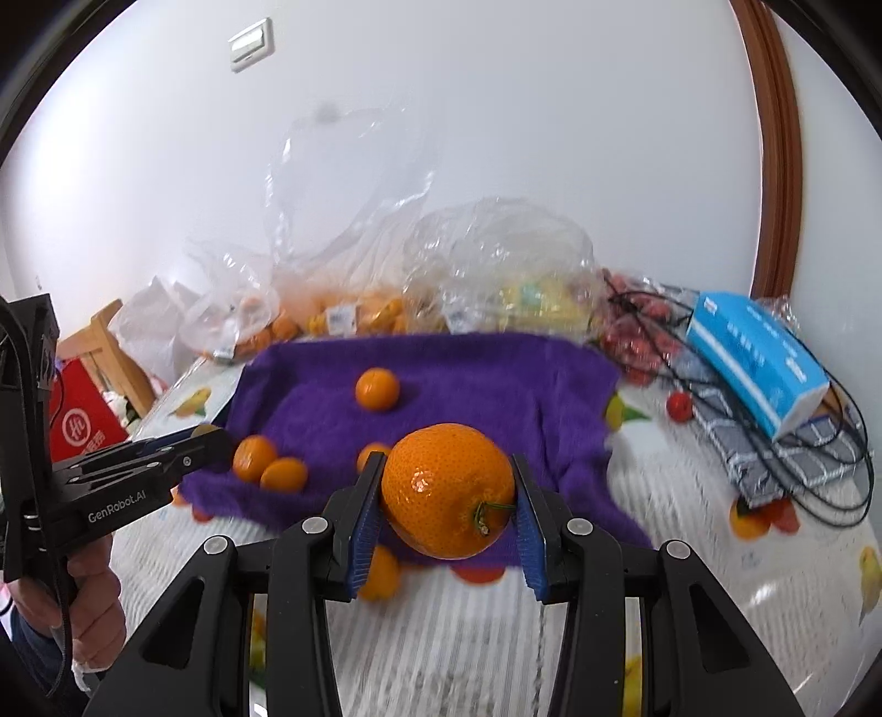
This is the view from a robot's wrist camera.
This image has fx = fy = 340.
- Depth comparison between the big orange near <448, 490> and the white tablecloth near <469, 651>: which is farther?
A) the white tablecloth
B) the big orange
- A) the white tablecloth
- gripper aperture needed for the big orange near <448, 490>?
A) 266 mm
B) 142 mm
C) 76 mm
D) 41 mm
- D) 41 mm
